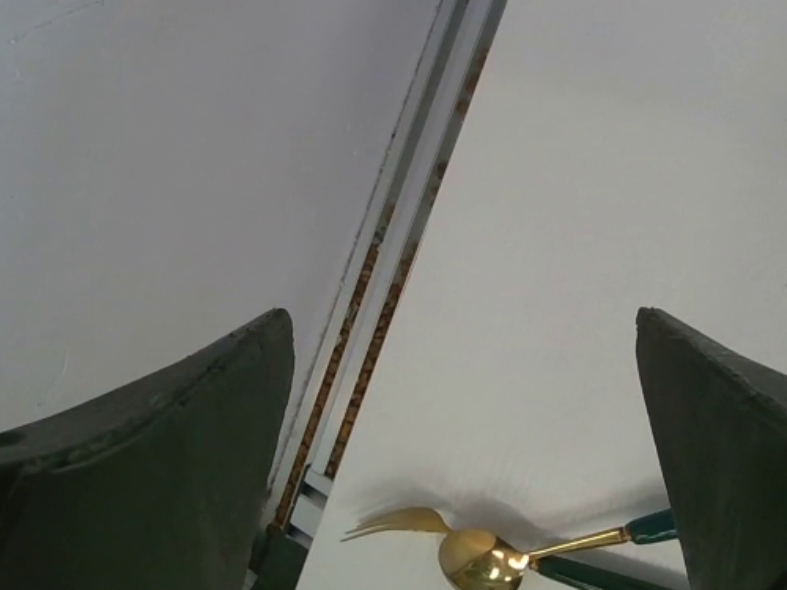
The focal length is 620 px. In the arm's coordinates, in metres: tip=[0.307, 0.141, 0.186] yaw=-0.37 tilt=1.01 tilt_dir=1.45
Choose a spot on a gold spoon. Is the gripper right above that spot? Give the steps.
Gold spoon: at (479, 562)
Going straight down, the gripper lands at: (596, 313)
Gap right in the image ~ -0.061 m
Gap up in the image ~ -0.127 m
Image right, in the arm's axes = (cos(yaw), sin(yaw)) = (cos(-0.37), sin(-0.37)) = (0.932, -0.362)
Image up, in the arm's axes = (-sin(yaw), cos(yaw)) = (0.362, 0.932)
Move = gap right * image right + gap up * image up = -0.061 * (0.932, -0.362) + (-0.127) * (0.362, 0.932) = (-0.103, -0.096) m
Target = tip + move = (0.307, 0.141) + (-0.103, -0.096) = (0.204, 0.045) m
Length of the move = sqrt((-0.103)**2 + (-0.096)**2) = 0.141 m
Lined up (within 0.02 m)? 0.141 >= 0.02, so no
